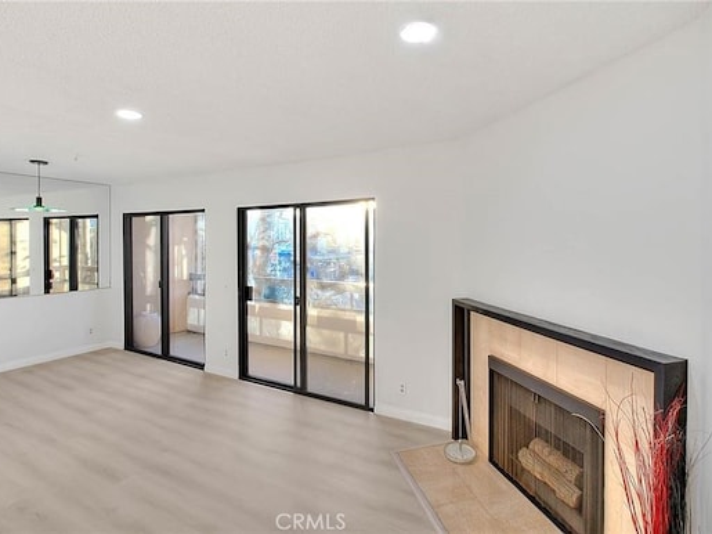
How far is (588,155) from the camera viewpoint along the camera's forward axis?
7.08ft

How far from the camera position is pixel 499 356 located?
2.97 meters

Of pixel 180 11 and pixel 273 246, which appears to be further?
pixel 273 246

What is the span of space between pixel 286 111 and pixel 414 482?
8.49ft

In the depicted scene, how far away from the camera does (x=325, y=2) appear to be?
1490 mm

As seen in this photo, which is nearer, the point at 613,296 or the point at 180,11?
the point at 180,11

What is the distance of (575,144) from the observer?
225 cm

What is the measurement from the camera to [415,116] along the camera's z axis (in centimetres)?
288

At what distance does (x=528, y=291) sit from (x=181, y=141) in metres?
2.90

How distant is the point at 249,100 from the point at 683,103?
2.08 metres

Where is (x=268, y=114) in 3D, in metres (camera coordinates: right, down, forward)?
(-0.58, -1.01, 2.75)

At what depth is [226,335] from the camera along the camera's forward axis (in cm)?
501

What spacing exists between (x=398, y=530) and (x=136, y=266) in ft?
17.0

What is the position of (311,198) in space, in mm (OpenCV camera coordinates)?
(-458, -695, 4258)

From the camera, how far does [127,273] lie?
594cm

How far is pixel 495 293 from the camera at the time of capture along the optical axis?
3066 mm

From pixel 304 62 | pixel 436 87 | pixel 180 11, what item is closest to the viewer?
pixel 180 11

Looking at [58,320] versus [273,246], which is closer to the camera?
[273,246]

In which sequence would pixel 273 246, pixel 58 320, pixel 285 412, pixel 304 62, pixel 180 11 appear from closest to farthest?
1. pixel 180 11
2. pixel 304 62
3. pixel 285 412
4. pixel 273 246
5. pixel 58 320

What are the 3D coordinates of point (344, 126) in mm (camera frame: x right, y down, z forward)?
(-87, -1023, 3068)

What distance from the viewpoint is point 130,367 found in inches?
206

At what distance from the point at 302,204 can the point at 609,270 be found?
2.97m

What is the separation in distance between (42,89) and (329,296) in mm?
2857
